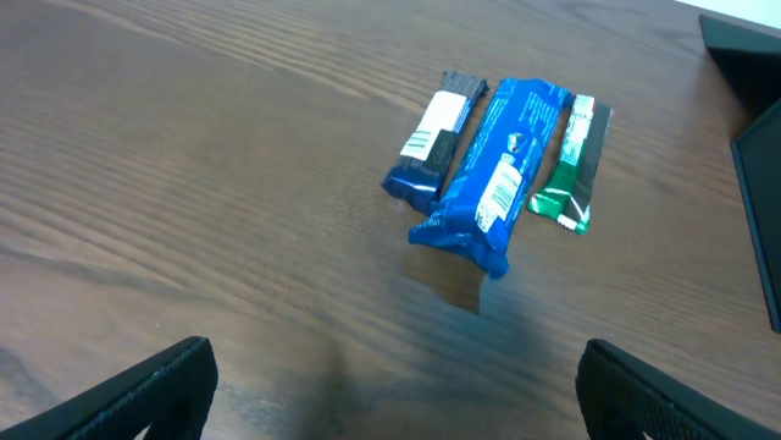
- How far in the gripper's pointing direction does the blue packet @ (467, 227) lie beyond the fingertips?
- 114 millimeters forward.
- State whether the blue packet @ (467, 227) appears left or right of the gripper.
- Right, no doubt.
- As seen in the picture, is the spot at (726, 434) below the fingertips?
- Yes.
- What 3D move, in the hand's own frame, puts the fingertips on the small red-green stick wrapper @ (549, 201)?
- You'd move 100 millimeters right, 28 millimeters down and 162 millimeters forward.
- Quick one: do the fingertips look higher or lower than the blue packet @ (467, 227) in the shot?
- The fingertips are lower in the shot.
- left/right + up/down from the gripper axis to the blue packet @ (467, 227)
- To center the blue packet @ (467, 227) on the tool axis, the gripper moves 39 millimeters right and 22 millimeters down.
